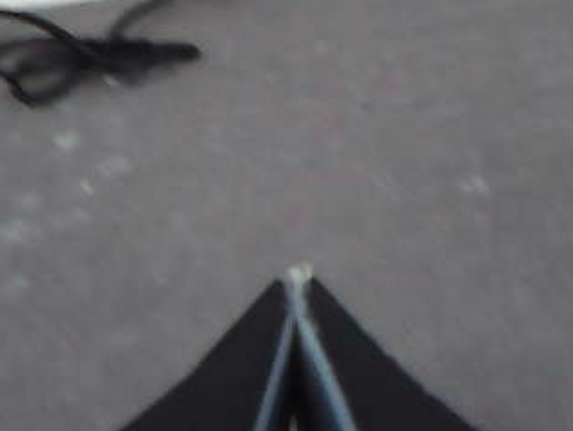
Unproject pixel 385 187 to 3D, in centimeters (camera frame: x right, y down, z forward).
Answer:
(5.1, -1.4, 41.8)

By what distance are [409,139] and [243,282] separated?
5.50 inches

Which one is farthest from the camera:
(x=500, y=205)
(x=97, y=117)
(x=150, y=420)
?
(x=97, y=117)

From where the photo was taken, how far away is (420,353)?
0.322m

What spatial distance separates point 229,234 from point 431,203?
10.0cm

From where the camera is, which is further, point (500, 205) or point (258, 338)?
point (500, 205)

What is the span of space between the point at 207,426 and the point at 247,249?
306mm

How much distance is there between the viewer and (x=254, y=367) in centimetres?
9.9

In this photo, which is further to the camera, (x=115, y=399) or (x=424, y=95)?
(x=424, y=95)

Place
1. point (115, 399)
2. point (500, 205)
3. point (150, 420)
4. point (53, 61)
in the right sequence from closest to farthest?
point (150, 420) < point (115, 399) < point (500, 205) < point (53, 61)

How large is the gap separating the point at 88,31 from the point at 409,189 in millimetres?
360

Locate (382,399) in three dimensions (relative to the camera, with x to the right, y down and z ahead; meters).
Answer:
(0.010, 0.020, 0.092)

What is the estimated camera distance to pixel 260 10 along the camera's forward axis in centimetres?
65.3

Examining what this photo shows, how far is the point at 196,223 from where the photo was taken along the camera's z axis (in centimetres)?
41.4

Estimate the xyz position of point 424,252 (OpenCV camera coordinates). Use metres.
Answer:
(0.062, 0.017, 0.371)

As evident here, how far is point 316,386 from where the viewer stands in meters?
0.102

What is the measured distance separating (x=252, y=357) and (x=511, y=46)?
0.476 meters

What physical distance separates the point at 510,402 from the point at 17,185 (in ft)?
0.982

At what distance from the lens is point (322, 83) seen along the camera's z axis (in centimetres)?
52.7

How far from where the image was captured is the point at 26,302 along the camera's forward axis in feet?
1.245

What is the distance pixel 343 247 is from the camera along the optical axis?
0.383 m

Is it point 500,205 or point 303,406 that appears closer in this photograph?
point 303,406

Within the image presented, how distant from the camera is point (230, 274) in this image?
37.7cm
